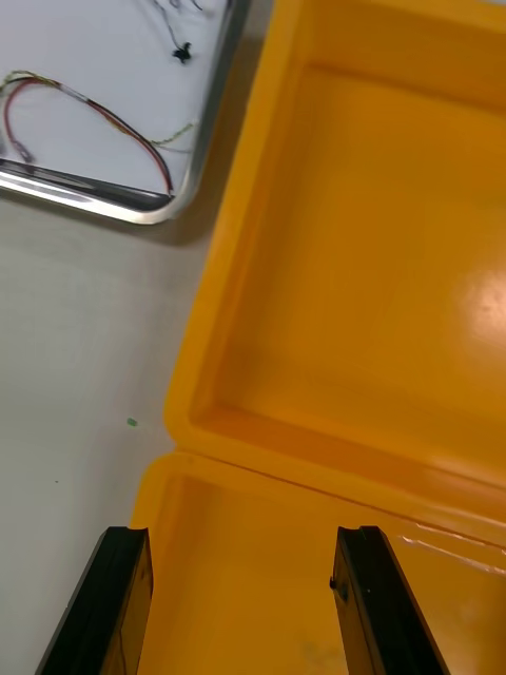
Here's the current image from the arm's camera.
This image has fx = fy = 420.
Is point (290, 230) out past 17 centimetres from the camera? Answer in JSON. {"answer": true}
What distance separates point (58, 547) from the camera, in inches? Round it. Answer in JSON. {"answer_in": 13}
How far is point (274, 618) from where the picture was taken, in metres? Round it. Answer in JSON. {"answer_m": 0.33}
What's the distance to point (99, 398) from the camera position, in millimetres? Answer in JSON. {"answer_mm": 333}
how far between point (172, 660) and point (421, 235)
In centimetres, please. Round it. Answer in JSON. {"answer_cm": 39}
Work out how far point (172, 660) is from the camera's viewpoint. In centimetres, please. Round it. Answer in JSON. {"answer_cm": 34}
